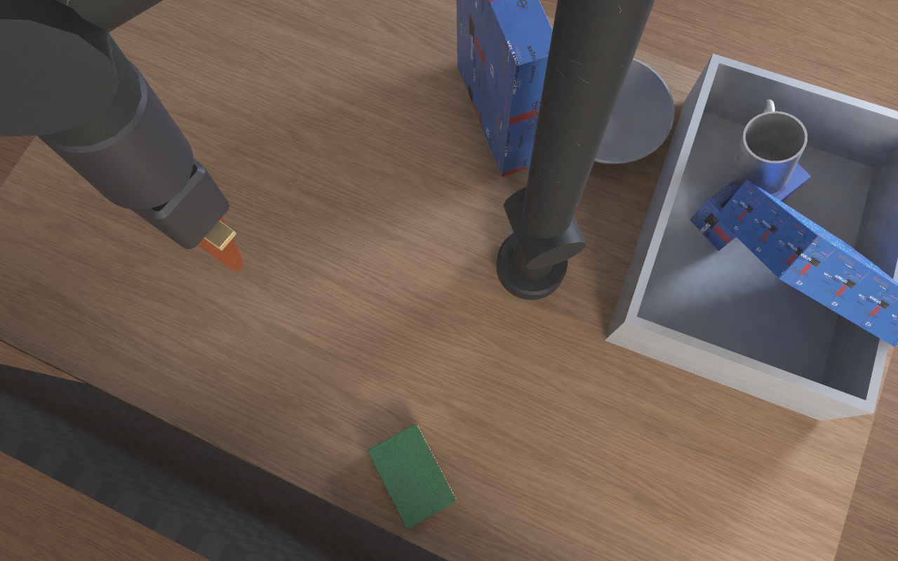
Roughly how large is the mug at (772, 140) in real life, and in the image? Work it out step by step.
Actual size ≈ 9.2 cm
Endpoints: (752, 182), (786, 113)
Size in the image = √((786 − 752)² + (182 − 113)²) = 77 px
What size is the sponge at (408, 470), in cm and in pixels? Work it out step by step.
Actual size ≈ 11.0 cm
Endpoints: (391, 437), (432, 515)
Size in the image = √((432 − 391)² + (515 − 437)²) = 88 px
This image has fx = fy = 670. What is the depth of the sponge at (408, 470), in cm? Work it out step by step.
Depth = focal length × actual size ÷ size in the image = 670 × 11.0 ÷ 88 = 83.8 cm
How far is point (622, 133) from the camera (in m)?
1.006
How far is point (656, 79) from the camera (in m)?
0.983
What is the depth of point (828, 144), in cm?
97.3
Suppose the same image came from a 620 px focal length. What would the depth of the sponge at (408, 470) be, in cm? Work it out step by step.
Depth = focal length × actual size ÷ size in the image = 620 × 11.0 ÷ 88 = 77.5 cm
